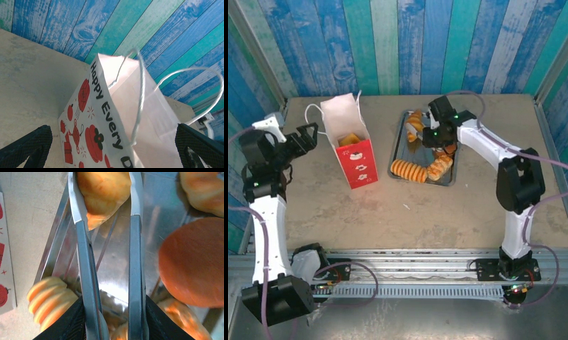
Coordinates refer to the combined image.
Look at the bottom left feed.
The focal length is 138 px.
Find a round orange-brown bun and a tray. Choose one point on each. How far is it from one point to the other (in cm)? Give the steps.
Round orange-brown bun: pixel (192, 266), depth ≈ 12.7 cm
Tray: pixel (155, 221), depth ≈ 18.2 cm
Gap across the image ≈ 5.8 cm
Depth gap = 18.2 − 12.7 = 5.5 cm
Distance = √(gap across the image² + depth gap²) = √(5.8² + 5.5²) = 8.0 cm
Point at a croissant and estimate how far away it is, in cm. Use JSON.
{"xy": [101, 196], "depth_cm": 12.3}
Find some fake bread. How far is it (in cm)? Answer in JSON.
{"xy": [203, 189], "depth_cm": 14.5}
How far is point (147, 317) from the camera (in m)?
0.073
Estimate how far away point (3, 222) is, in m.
0.238
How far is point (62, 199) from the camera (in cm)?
21.4
